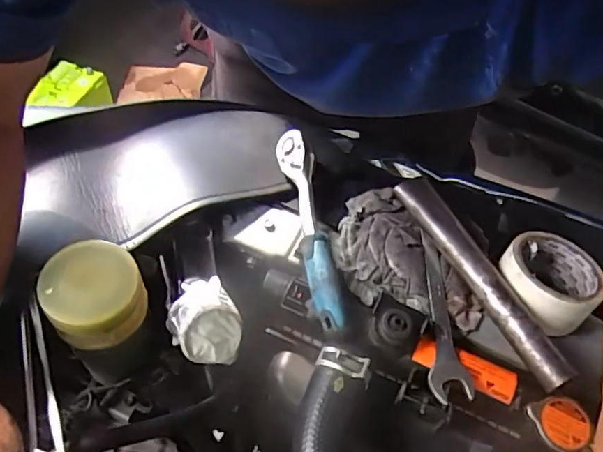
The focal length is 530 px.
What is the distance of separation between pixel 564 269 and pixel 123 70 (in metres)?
1.904

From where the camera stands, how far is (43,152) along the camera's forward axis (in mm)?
527

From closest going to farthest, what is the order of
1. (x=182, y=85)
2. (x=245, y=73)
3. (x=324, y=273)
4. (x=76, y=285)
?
1. (x=76, y=285)
2. (x=324, y=273)
3. (x=245, y=73)
4. (x=182, y=85)

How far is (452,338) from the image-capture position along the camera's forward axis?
478 millimetres

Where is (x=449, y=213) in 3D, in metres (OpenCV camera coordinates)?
(0.153, -0.013, 0.543)

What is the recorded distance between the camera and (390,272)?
515 mm

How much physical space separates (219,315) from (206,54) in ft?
6.186

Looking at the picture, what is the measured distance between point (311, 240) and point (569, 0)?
31.7 centimetres

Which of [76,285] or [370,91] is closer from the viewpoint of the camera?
[370,91]

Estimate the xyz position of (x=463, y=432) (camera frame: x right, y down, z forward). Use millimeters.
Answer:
(151, 192, 487)

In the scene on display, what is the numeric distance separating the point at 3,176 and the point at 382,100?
0.291 metres

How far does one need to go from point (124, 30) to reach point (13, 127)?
1.857m

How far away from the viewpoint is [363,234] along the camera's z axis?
544mm

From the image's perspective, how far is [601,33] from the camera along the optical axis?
0.697 ft

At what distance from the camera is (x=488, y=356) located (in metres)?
0.475

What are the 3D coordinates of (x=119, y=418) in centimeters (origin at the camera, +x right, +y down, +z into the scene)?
(-20.2, 21.3, 58.9)

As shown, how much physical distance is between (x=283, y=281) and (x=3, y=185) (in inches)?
9.65

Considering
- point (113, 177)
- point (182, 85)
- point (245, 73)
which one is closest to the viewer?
point (113, 177)

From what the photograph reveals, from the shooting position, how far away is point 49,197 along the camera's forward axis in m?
0.511

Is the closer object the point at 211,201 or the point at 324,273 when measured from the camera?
the point at 324,273

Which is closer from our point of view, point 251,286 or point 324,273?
point 324,273

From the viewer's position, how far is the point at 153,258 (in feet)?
1.663

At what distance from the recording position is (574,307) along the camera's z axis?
1.549 ft
